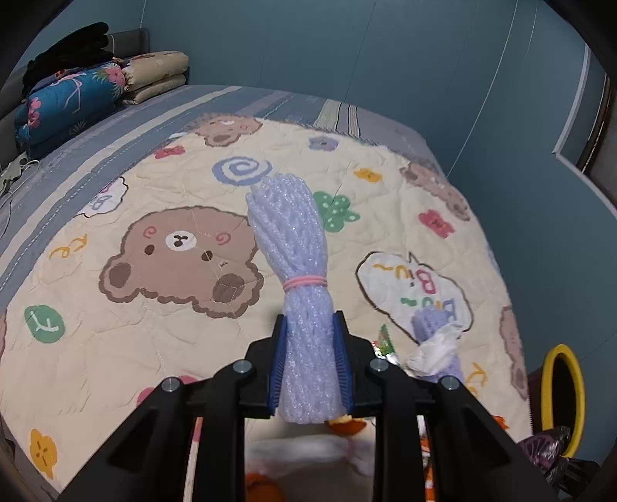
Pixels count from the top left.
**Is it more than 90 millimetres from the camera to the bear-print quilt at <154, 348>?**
yes

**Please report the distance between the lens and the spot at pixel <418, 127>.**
~1271 millimetres

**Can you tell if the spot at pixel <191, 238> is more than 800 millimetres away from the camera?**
no

